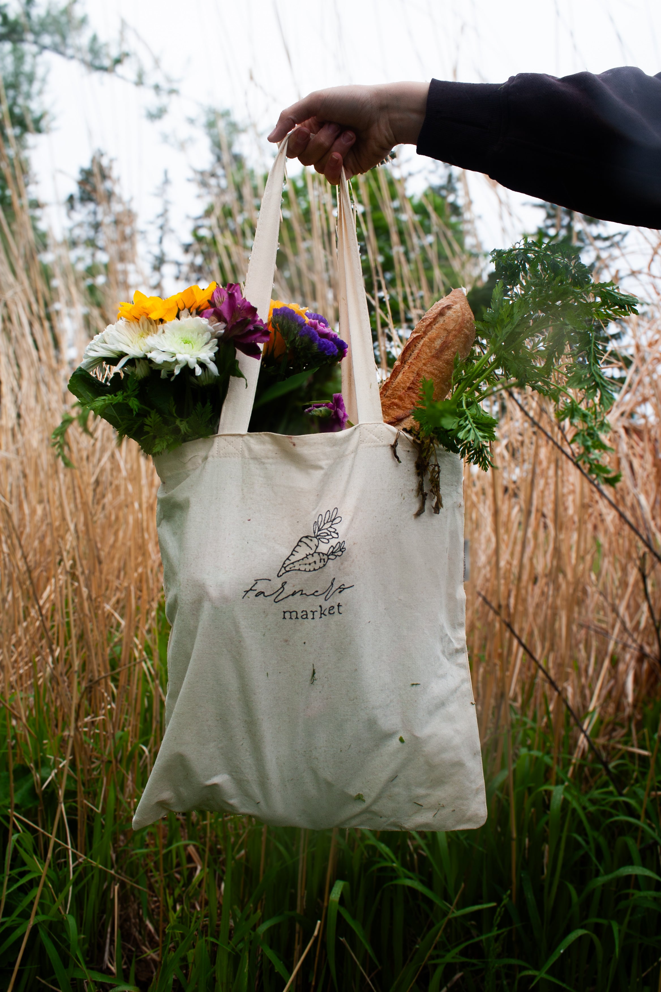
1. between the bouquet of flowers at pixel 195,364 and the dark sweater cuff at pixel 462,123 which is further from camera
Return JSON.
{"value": "dark sweater cuff"}
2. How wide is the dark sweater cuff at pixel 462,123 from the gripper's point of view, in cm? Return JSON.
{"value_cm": 8.6}
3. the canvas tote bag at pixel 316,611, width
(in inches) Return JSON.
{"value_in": 11.7}
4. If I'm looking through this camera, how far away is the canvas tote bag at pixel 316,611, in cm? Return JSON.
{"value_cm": 76.1}
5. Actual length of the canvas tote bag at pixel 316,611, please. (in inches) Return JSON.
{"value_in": 27.1}
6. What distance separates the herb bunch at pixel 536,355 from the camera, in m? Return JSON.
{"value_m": 0.781}
